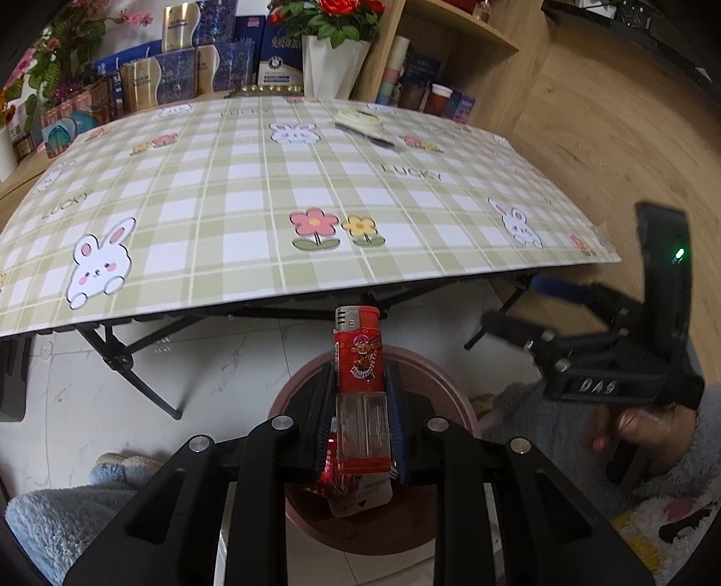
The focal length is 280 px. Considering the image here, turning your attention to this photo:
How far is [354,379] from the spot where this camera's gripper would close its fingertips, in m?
0.01

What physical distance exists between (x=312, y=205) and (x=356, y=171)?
96 millimetres

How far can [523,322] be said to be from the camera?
145 millimetres

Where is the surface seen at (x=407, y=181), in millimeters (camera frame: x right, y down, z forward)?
(60, -144, 315)

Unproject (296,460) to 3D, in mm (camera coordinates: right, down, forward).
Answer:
(-17, 44, 66)

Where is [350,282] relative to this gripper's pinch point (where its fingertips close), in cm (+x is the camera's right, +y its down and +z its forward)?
(-0.5, -4.7, 6.8)

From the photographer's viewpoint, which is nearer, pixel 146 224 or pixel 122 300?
pixel 122 300

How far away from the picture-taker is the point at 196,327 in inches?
25.53

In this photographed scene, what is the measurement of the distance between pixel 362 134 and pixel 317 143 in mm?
96

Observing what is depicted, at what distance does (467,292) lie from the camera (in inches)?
37.22

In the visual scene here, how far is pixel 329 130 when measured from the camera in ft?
1.24

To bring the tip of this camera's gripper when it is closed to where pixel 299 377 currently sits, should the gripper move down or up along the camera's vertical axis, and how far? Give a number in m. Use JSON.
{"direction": "down", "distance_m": 0.053}

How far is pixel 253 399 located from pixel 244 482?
606mm

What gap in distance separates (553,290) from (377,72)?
0.65 meters

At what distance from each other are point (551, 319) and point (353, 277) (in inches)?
33.23

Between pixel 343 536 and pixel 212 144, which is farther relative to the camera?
pixel 212 144

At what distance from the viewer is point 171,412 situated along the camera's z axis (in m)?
0.47

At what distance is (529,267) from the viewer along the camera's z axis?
27.3 cm

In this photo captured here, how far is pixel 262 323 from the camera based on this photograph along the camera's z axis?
2.318 feet

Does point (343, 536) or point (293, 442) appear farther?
point (343, 536)

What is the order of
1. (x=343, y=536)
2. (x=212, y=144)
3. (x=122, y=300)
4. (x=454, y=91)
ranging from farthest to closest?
(x=454, y=91), (x=212, y=144), (x=343, y=536), (x=122, y=300)

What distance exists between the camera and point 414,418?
0.275 ft

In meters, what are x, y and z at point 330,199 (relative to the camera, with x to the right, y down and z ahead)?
(-0.027, -0.096, 0.255)

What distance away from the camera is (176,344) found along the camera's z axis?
606 millimetres

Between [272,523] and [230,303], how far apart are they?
0.487 feet

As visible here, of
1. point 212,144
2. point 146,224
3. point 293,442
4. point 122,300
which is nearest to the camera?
point 293,442

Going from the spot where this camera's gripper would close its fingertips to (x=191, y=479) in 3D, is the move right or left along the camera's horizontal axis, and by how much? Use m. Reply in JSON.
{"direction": "left", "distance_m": 0.042}
